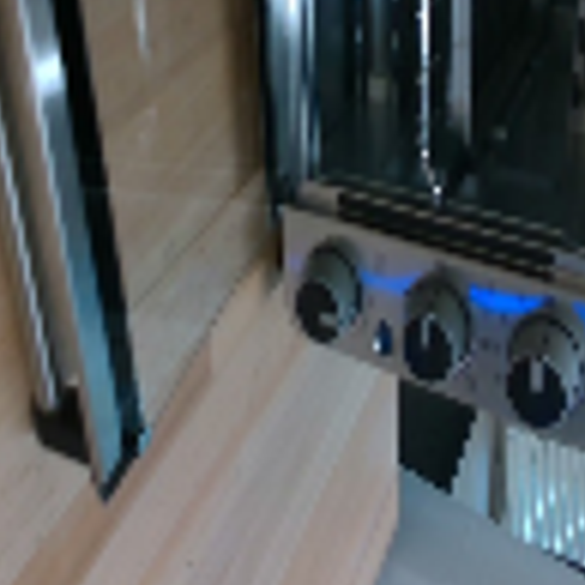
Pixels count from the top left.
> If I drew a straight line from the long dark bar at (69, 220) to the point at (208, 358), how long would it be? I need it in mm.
177 millimeters
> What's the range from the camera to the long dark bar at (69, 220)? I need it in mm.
265 millimeters
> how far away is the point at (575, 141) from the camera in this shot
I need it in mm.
446 millimeters
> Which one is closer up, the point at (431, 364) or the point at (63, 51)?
The point at (63, 51)
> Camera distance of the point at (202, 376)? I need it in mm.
430 millimeters
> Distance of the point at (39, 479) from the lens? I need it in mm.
325 millimeters
